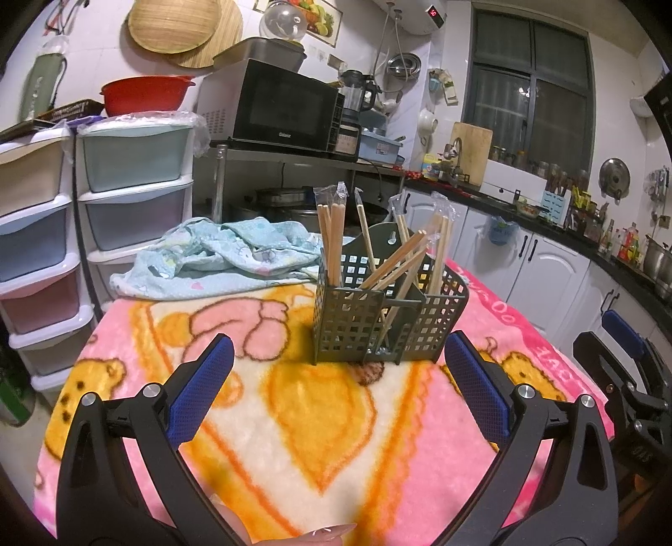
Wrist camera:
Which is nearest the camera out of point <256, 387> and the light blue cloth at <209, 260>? point <256, 387>
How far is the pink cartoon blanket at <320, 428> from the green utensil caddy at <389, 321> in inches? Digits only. 5.4
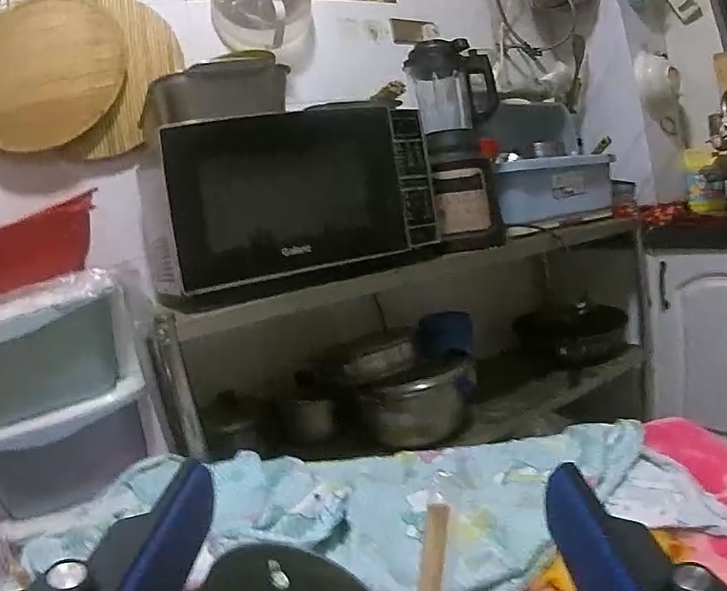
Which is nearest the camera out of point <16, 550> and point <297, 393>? point <16, 550>
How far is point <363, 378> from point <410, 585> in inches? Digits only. 24.7
